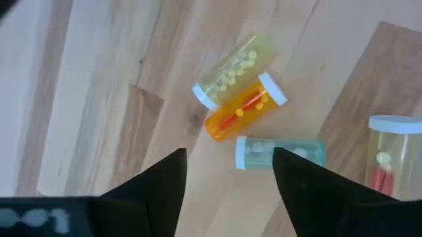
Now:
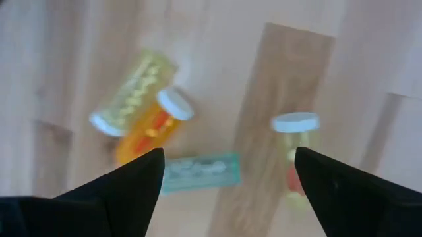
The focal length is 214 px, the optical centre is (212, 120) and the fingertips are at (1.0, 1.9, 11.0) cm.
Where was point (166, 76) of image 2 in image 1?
[264, 62]
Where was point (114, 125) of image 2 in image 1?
[209, 99]
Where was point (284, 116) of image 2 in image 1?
[382, 117]
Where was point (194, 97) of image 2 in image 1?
[286, 86]
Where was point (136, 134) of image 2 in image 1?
[224, 111]
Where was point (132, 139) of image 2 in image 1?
[220, 116]
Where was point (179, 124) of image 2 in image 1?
[268, 109]
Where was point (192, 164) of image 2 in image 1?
[274, 146]
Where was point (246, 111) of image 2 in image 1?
[339, 106]
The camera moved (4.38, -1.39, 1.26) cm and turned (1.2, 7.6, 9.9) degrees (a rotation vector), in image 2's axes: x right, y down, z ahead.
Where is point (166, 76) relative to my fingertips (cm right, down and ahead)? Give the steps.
Match in image 1: (264, 62)
Lens distortion: small
With the camera's turn undone = (264, 62) rotated by (-1.2, -7.6, -9.9) degrees = (225, 62)
Disparity in x = 225 - 166 = 59 px
Pixels from centre = 225 - 212 = 13 px
Depth = (focal length * move right - pixels from centre * move ahead) / disparity = (214 * 4.38 - 13 * 1.26) / 59 = (937.32 - 16.38) / 59 = 920.94 / 59 = 15.6 cm
Right of the camera = (x - centre x) * depth / focal length = (166 - 212) * 15.6 / 214 = -3.4 cm
Down from the camera = (y - centre y) * depth / focal length = (76 - 120) * 15.6 / 214 = -3.2 cm
Offset = (right, down, depth) - fingertips = (-3.4, -3.2, 15.6) - (1.0, 1.9, 11.0) = (-4.4, -5.1, 4.6) cm
Between the fingers? no
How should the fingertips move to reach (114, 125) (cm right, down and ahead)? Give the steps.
Match in image 1: (209, 99)
Lens distortion: small
With the camera's turn undone = (209, 99) rotated by (-1.2, -7.6, -9.9) degrees = (177, 107)
Disparity in x = 177 - 114 = 63 px
Pixels from centre = 177 - 212 = -35 px
Depth = (focal length * move right - pixels from centre * move ahead) / disparity = (214 * 4.38 - (-35) * 1.26) / 63 = (937.32 - (-44.1)) / 63 = 981.42 / 63 = 15.6 cm
Right of the camera = (x - centre x) * depth / focal length = (114 - 212) * 15.6 / 214 = -7.1 cm
Down from the camera = (y - centre y) * depth / focal length = (125 - 120) * 15.6 / 214 = 0.4 cm
Offset = (right, down, depth) - fingertips = (-7.1, 0.4, 15.6) - (1.0, 1.9, 11.0) = (-8.1, -1.5, 4.6) cm
Between the fingers? no
